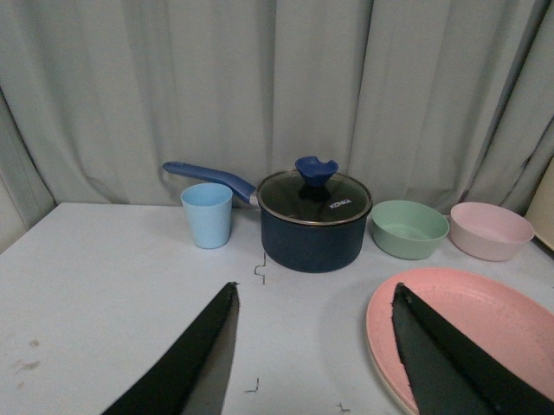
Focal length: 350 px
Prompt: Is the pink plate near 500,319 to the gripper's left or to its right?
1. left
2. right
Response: 2

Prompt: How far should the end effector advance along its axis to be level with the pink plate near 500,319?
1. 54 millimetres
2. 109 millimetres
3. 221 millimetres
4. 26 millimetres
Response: 3

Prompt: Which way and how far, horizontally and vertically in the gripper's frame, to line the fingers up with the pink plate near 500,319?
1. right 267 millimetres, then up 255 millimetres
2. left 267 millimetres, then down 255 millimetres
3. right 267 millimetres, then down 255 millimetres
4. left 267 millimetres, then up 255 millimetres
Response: 3

